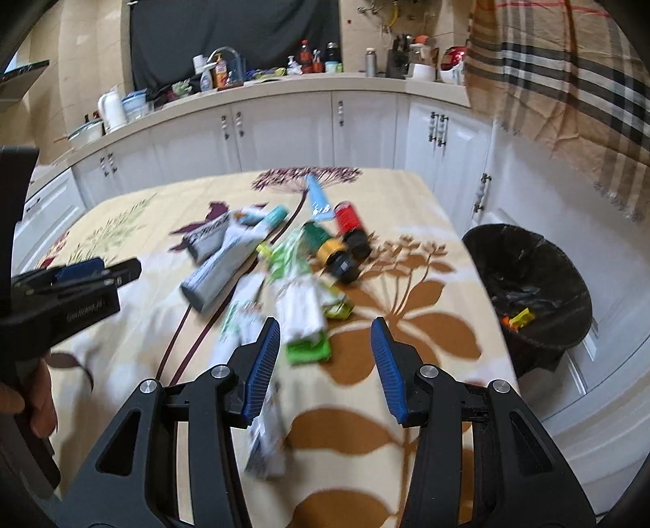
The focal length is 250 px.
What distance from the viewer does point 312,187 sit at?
12.18 inches

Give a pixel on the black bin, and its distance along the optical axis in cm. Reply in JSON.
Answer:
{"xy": [532, 284], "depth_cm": 38.1}

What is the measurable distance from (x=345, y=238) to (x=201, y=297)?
13.3 cm

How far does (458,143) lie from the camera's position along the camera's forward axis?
2.147 feet

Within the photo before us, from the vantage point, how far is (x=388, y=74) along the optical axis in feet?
3.795

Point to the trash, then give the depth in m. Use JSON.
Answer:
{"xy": [280, 264], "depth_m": 0.171}

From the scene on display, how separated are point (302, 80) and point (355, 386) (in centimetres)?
107.8

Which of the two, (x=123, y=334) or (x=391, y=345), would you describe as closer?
(x=391, y=345)

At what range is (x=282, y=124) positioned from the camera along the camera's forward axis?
969 millimetres

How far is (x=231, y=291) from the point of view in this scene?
201mm

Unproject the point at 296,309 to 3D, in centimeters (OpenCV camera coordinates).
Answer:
(-1.8, 2.9, 14.9)

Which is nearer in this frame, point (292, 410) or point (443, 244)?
point (292, 410)

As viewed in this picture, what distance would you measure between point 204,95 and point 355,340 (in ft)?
3.808

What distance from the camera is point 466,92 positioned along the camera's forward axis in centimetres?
39.9

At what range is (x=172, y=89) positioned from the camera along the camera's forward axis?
1146 millimetres

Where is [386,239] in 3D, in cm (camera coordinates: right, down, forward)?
(5.9, -2.2, 24.3)

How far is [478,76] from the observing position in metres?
0.373

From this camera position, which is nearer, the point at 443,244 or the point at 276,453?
the point at 276,453

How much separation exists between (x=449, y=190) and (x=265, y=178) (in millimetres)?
662
